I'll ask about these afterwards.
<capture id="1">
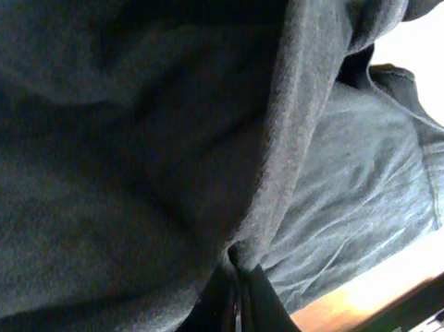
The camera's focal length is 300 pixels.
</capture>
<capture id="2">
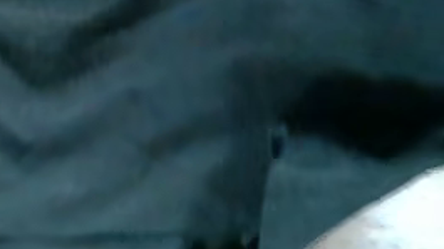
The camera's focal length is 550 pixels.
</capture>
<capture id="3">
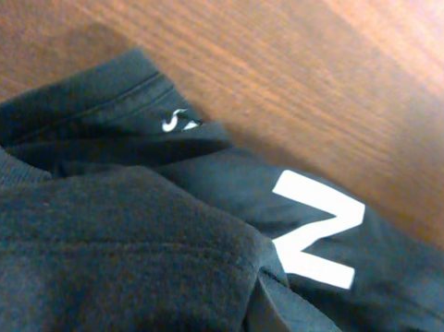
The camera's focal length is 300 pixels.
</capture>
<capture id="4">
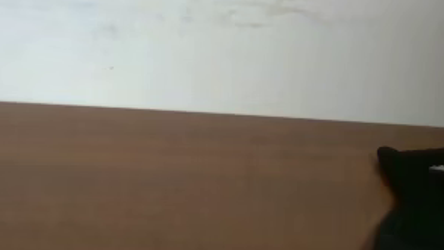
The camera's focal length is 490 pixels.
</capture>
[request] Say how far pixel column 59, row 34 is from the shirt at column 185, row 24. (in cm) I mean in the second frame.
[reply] Looks like 3.8 centimetres.
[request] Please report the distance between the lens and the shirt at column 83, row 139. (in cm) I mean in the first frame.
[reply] 13.7 centimetres or so.
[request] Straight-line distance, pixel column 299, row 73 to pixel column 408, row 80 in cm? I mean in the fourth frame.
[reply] Roughly 13.7 centimetres.
